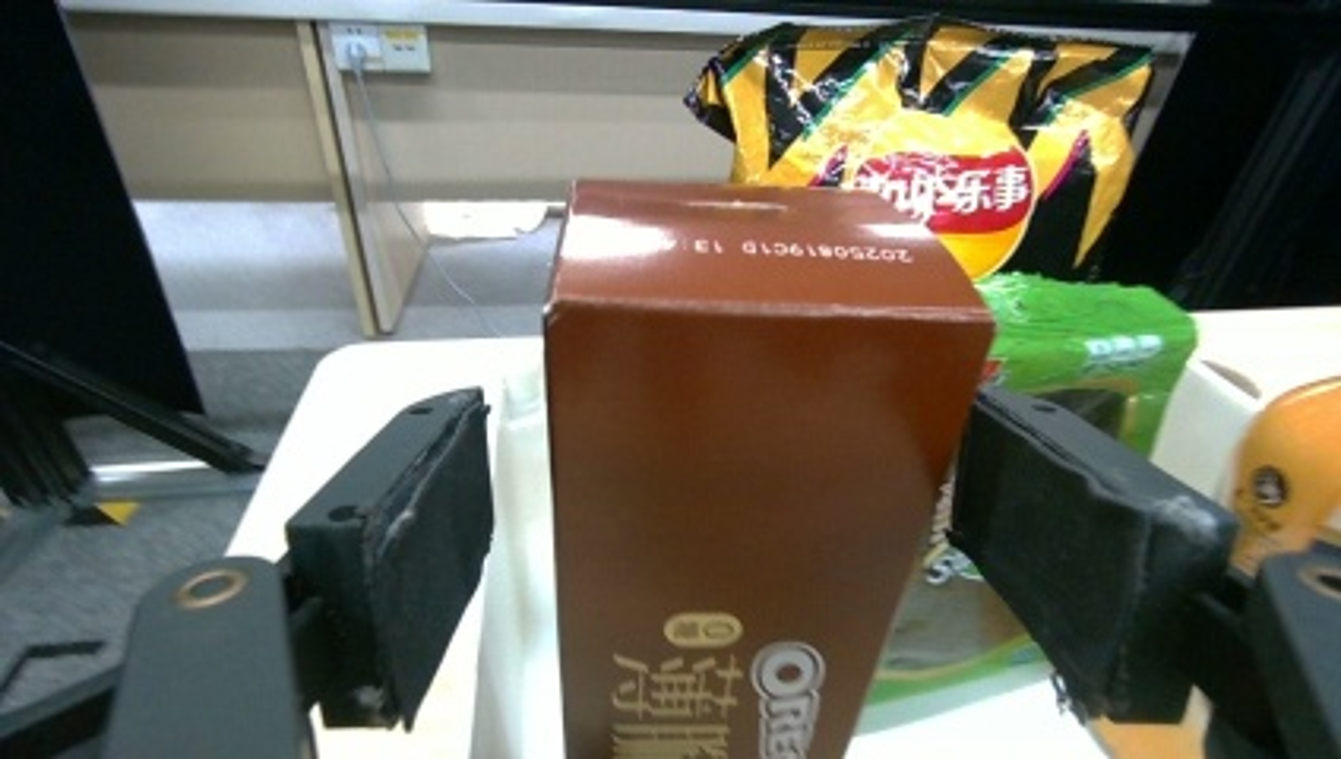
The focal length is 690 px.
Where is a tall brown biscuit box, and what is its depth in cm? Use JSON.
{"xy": [744, 475], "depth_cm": 9.0}
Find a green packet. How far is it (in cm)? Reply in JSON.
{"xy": [1092, 324], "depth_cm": 20.3}
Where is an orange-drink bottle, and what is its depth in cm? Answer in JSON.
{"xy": [1288, 460], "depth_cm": 16.6}
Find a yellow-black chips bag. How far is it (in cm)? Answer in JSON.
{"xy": [931, 143], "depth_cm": 20.8}
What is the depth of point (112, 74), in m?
1.298
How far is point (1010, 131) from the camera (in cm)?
21.7
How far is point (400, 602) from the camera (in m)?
0.071
